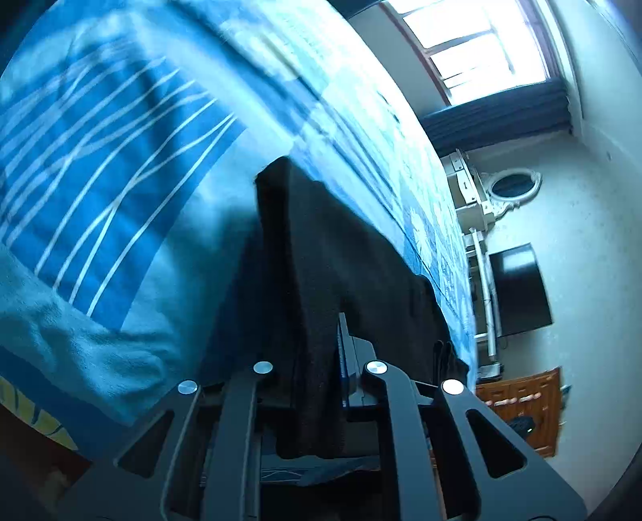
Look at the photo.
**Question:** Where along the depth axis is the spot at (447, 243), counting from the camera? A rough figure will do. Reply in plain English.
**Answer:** It's roughly 74 cm from the lens.

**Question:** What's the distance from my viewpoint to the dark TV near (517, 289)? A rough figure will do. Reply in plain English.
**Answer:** 162 cm from the camera.

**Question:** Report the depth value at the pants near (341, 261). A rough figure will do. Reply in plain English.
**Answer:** About 16 cm from the camera.

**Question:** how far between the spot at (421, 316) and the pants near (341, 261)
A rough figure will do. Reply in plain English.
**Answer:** It's about 21 cm.

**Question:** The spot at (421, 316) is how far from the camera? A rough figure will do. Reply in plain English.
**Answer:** Somewhere near 31 cm.

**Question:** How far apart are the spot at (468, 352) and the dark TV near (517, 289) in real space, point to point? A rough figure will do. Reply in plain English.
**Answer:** Roughly 150 cm.

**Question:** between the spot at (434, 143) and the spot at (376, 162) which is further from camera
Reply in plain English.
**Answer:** I'd go with the spot at (434, 143).

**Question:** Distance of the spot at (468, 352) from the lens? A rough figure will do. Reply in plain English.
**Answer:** I'd estimate 70 cm.

